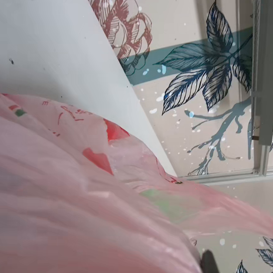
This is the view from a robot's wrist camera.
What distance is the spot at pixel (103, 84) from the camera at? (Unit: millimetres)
It's 523 mm away.
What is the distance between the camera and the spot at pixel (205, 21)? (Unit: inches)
I'd estimate 19.6 in.
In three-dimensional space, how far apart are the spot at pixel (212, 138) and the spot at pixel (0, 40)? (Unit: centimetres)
Approximately 68.4 cm.
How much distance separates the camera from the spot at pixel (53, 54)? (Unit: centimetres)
39.7 cm, roughly.
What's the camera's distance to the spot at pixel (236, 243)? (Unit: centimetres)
Maybe 79.0 cm.
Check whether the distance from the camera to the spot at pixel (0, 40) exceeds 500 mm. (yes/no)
no
